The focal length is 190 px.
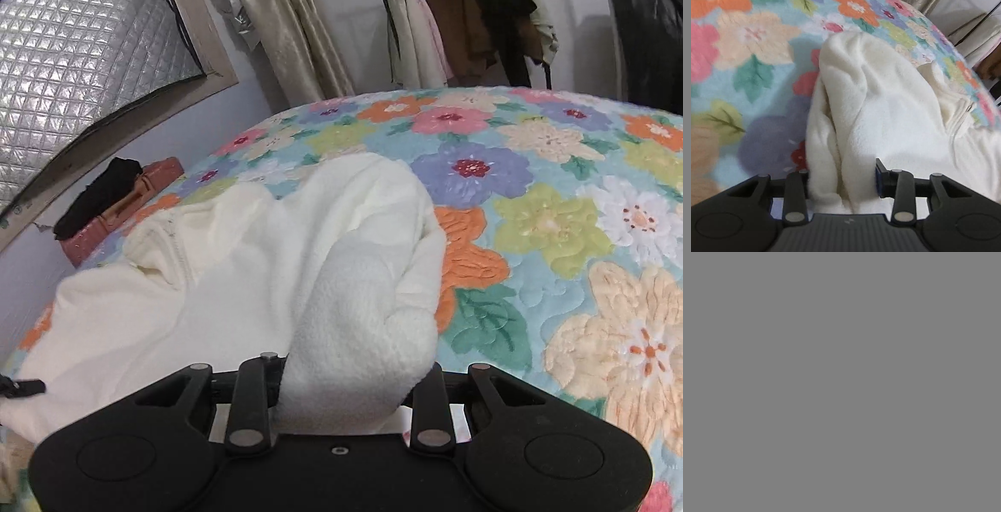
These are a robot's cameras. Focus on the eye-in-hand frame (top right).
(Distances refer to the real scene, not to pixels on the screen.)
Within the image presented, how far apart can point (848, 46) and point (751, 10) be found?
8.43 inches

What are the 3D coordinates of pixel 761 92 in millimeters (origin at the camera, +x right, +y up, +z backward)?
(-102, 40, -206)

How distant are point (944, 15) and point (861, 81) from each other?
151.0 cm

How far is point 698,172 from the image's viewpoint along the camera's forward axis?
0.134m

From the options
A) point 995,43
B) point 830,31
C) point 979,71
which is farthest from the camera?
point 979,71

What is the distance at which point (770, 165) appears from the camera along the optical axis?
0.175 metres

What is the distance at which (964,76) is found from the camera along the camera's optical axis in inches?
24.61

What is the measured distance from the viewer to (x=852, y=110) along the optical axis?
16.1 centimetres

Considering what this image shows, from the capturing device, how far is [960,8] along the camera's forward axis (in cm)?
103.5

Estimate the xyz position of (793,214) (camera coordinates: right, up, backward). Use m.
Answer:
(-0.020, -0.034, -0.064)

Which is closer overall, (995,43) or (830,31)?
(830,31)

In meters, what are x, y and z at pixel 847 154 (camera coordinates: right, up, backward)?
(0.001, -0.022, -0.141)

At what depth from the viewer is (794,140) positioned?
0.658ft

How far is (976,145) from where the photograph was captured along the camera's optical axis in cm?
30.5

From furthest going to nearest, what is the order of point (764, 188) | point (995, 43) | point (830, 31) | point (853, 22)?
point (995, 43), point (853, 22), point (830, 31), point (764, 188)

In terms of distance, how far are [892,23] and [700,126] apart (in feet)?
1.826

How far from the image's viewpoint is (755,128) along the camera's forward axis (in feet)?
0.607

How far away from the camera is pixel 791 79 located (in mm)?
234

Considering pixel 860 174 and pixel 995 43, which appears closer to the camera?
pixel 860 174

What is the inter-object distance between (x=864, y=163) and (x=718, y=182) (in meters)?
0.138

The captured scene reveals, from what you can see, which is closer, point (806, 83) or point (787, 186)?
point (787, 186)

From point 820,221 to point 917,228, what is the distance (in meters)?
0.035

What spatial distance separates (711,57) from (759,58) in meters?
0.072
